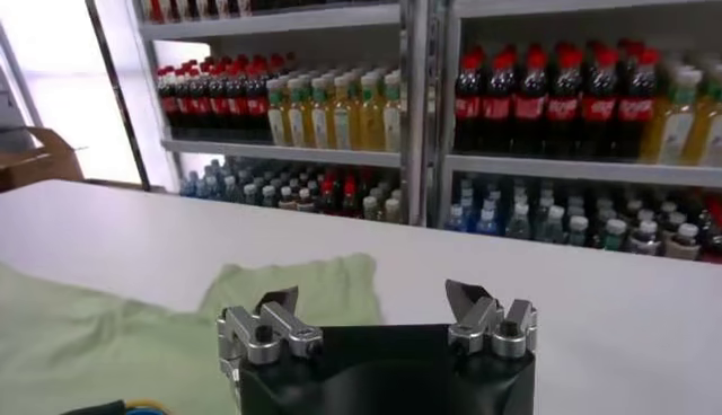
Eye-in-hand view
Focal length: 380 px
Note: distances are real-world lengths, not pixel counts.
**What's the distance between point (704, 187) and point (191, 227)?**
46.8in

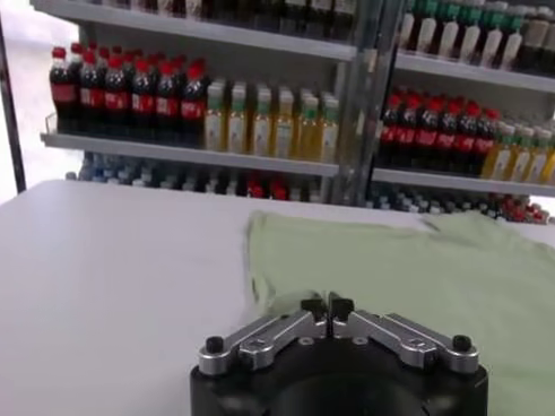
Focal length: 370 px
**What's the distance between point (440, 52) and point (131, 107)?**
38.2in

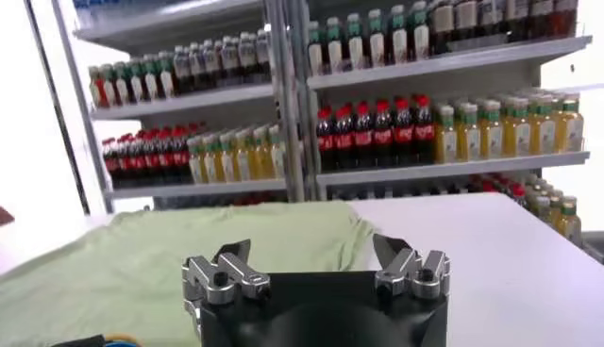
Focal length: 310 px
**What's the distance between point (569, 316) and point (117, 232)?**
20.2in

